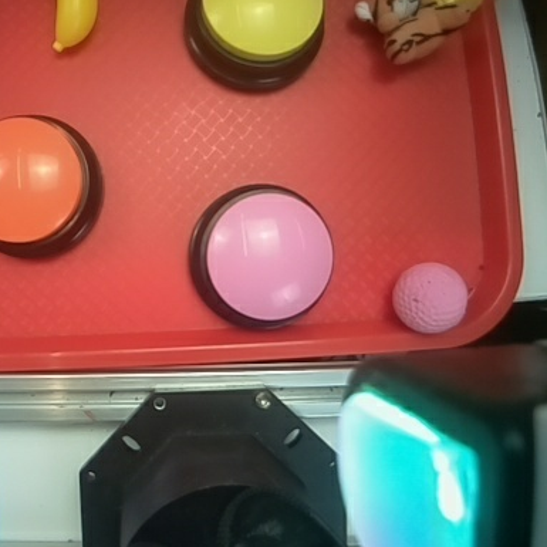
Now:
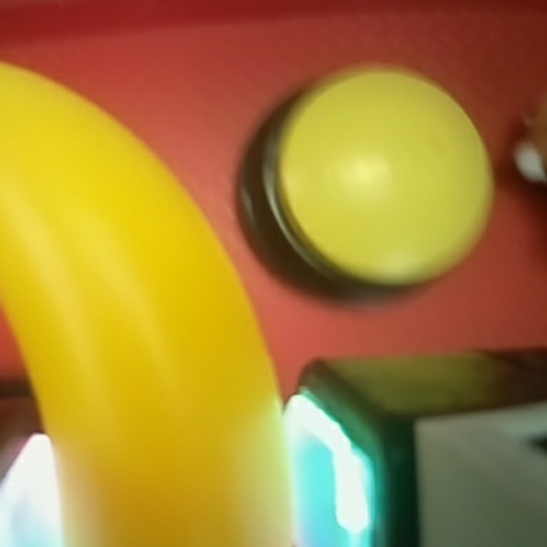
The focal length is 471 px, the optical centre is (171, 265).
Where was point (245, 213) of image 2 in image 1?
[185, 30]
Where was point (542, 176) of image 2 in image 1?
[369, 17]
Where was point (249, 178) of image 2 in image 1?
[188, 8]
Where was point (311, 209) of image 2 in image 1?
[214, 12]
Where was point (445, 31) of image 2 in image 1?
out of view
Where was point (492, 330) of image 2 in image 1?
[339, 116]
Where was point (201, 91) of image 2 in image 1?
out of view
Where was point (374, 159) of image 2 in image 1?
out of view
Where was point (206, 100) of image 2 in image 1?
out of view
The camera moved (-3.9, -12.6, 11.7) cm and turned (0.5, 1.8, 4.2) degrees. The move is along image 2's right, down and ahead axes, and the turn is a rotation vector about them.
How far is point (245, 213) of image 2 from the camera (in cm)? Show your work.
In image 1: (185, 30)
Lens distortion: small
Corrected for the turn = (185, 30) rotated by (-0.5, -1.8, -4.2) degrees = (153, 35)
Disparity in y = 35 - 213 = -178 px
Pixels from centre = 35 - 265 = -230 px
Depth = (focal length × move down - pixels from centre × move ahead) / disparity = (471 × (-12.6) - (-230) × 11.7) / (-178) = (-5934.6 - (-2691)) / (-178) = -3243.6 / (-178) = 18.2 cm
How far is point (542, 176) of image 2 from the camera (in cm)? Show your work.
In image 1: (369, 17)
Lens distortion: too large to triangulate
Depth ≈ 16.9 cm
